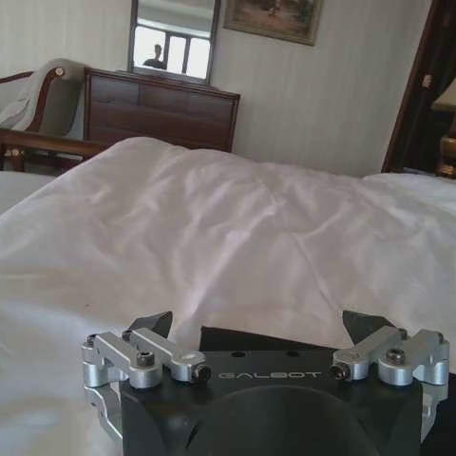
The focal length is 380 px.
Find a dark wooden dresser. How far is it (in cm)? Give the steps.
Pixel: (193, 116)
Edges: (85, 104), (235, 123)
Size in pixels = √((235 - 85)² + (123 - 104)²) = 151 px
Physical size ≈ 113.1 cm
Distance from the camera = focal length · physical size / size in pixels = 380 · 113.1 / 151 = 284.6 cm
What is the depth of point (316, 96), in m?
3.402
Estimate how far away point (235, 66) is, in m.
3.242
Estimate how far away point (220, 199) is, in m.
0.848
